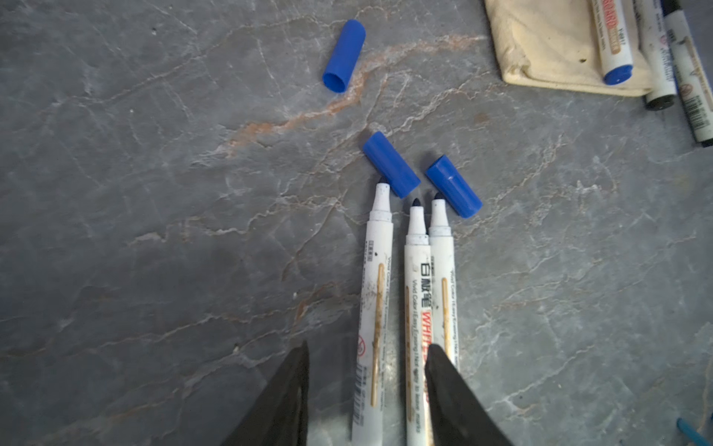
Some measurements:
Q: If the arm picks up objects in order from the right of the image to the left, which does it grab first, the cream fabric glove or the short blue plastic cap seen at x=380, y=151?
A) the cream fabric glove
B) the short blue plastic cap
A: A
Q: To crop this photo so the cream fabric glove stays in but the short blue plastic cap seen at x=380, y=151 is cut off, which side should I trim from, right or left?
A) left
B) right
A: A
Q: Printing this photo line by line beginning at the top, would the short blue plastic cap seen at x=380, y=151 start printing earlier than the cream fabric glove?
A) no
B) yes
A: A
